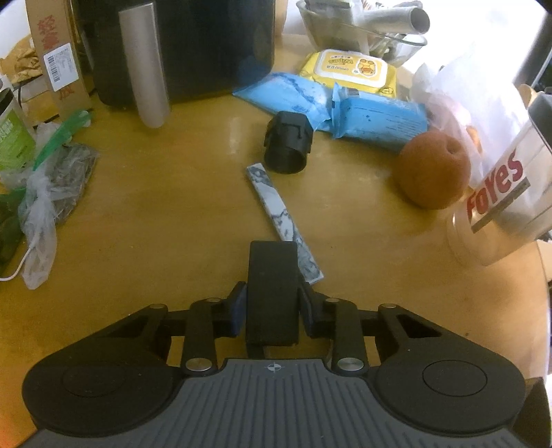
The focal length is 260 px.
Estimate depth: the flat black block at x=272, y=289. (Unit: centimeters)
14.8
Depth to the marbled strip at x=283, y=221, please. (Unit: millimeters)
204
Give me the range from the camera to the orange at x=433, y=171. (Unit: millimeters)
192
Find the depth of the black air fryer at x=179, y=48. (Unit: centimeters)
21.1
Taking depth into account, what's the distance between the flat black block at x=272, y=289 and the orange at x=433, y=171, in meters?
0.173
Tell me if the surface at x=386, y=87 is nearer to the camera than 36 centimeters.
yes
